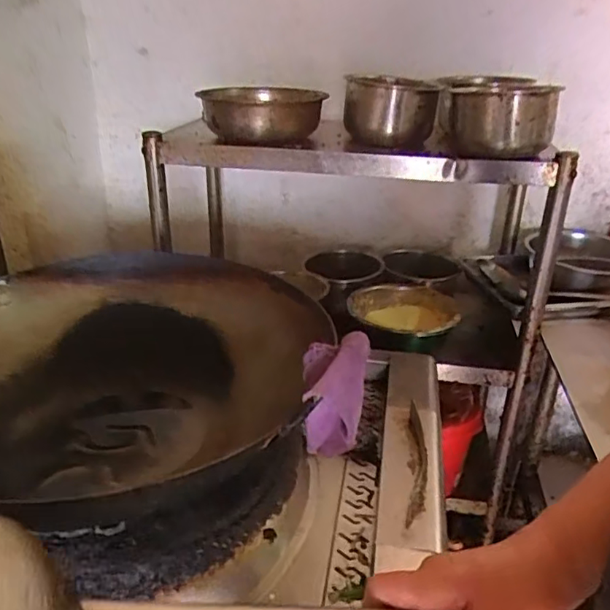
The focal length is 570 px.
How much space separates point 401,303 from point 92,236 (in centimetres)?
79.1

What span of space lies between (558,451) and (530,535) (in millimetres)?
1382

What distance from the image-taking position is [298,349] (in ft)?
2.556

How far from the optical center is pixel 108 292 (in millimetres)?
876

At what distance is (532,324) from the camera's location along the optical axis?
1086 mm

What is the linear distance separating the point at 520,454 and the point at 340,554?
1045 mm

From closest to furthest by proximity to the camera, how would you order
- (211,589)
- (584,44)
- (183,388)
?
(211,589), (183,388), (584,44)

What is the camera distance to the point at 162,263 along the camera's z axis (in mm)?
876

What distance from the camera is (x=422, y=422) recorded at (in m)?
0.801

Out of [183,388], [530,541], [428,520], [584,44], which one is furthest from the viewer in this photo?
[584,44]

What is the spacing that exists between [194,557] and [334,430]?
0.650ft

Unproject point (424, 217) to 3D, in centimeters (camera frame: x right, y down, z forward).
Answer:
(31.9, -23.3, 151.6)

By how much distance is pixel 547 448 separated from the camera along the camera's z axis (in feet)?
5.289

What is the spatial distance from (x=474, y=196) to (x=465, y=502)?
29.45 inches

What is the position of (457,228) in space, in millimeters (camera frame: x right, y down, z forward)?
(393, -199, 1464)

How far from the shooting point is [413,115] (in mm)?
1042

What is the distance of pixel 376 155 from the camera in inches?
39.97

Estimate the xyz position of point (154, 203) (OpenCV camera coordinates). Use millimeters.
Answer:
(-294, -198, 1105)

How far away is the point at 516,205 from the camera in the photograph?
1350mm

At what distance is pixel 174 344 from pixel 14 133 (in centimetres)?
62.0

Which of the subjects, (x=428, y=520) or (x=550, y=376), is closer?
(x=428, y=520)

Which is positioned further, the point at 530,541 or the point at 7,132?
the point at 7,132

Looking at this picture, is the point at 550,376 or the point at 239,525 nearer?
the point at 239,525
